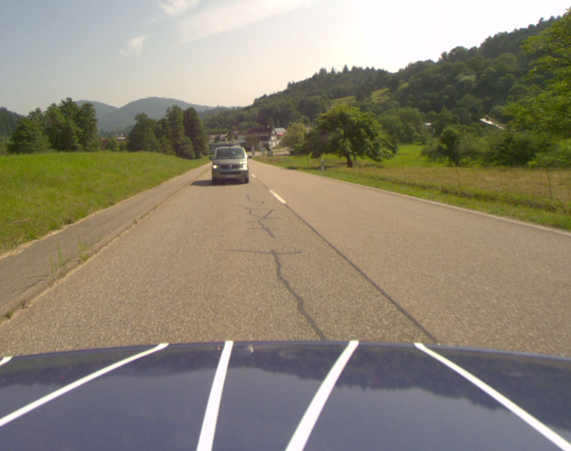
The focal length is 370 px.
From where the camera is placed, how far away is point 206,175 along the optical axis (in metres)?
27.3

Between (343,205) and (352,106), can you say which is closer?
(343,205)

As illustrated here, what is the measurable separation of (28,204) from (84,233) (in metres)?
2.36

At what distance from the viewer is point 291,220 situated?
921cm

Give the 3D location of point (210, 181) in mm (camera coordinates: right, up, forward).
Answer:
(-4411, 2513, 20863)

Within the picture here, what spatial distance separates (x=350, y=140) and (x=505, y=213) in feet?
80.3

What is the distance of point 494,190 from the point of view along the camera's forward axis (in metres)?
13.2

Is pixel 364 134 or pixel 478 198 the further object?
pixel 364 134

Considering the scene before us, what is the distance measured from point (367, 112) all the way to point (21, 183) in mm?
31308

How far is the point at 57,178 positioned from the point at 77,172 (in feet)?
7.41

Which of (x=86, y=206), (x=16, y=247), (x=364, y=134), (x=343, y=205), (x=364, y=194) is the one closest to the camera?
(x=16, y=247)

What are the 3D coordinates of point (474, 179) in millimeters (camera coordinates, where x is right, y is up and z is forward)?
(7247, 1944, 15736)

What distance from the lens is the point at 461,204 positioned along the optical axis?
1134 cm

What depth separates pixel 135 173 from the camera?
59.6ft

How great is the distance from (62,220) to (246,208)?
5.09 metres

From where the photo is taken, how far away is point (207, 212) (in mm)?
10386

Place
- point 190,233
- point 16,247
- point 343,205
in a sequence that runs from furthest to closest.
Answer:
point 343,205
point 190,233
point 16,247

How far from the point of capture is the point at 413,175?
19.9 metres

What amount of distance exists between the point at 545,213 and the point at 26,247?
1186cm

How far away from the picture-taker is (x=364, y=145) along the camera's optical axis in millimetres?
33003

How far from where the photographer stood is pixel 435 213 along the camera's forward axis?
32.5 feet

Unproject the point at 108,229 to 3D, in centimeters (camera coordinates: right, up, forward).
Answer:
(-391, -10, 777)

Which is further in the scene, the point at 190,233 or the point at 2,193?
the point at 2,193
